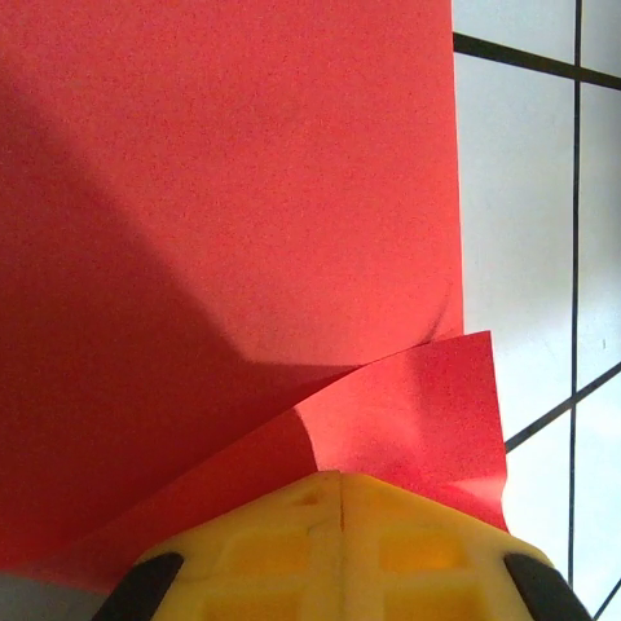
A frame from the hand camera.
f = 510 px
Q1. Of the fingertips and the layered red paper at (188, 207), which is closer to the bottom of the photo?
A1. The fingertips are nearer the bottom of the photo than the layered red paper at (188, 207).

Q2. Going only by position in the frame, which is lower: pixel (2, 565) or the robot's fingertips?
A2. Pixel (2, 565) is lower in the frame.

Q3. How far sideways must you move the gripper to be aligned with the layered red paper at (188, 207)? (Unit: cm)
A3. 2.1cm to the left, approximately.

